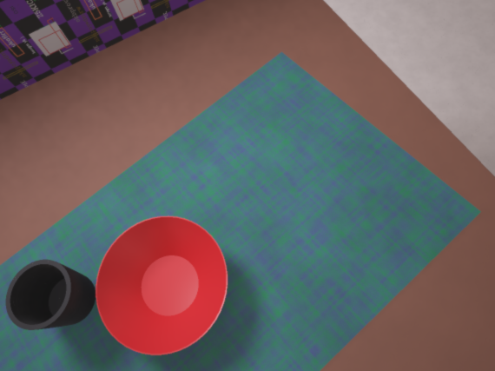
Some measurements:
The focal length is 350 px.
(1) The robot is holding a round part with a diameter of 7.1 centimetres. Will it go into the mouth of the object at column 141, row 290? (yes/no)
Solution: yes
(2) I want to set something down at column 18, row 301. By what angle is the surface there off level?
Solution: 87 degrees
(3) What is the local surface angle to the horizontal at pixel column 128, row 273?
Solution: 46 degrees
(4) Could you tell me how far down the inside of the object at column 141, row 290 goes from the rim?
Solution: 3.7 centimetres
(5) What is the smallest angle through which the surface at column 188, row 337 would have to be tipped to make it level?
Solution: 48 degrees
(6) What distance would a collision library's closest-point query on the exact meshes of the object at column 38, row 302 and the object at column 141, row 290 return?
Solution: 1.6 centimetres
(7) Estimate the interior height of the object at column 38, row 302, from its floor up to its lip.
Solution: 5.9 centimetres
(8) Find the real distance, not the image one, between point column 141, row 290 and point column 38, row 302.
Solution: 11.1 centimetres
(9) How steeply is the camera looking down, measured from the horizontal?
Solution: 68 degrees
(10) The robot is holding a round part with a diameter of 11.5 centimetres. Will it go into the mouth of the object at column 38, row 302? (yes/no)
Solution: no
